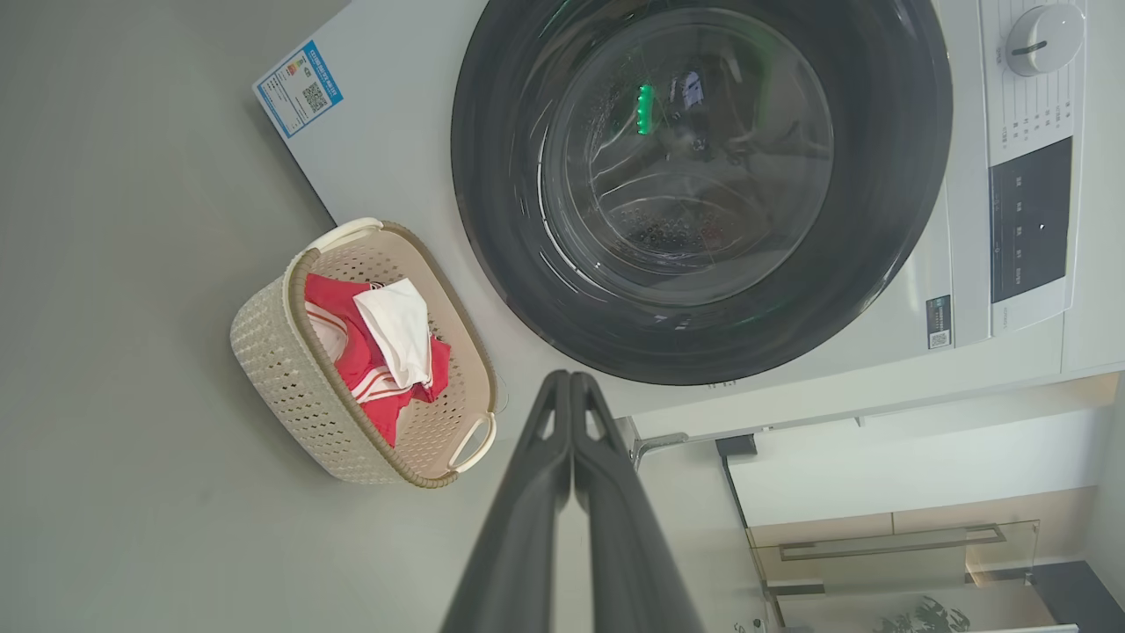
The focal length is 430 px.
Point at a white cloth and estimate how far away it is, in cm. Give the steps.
Pixel: (392, 306)
Edge pixels: (382, 287), (431, 383)
Span in the image = sqrt((431 - 382)^2 + (383 - 287)^2) = 108 px
Actual span ≈ 13.0 cm
Distance = focal length * actual span / span in the image = 430 * 13.0 / 108 = 51.8 cm
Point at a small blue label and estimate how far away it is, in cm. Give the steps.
Pixel: (299, 90)
Edge pixels: (282, 64), (318, 115)
Span in the image = sqrt((318 - 282)^2 + (115 - 64)^2) = 62 px
Actual span ≈ 6.7 cm
Distance = focal length * actual span / span in the image = 430 * 6.7 / 62 = 46.5 cm
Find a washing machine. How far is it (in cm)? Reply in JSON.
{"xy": [732, 194], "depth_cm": 48.7}
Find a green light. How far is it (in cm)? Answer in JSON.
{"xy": [646, 89], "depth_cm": 47.0}
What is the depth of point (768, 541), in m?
3.60
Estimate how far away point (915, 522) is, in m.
3.21
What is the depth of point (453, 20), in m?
0.44
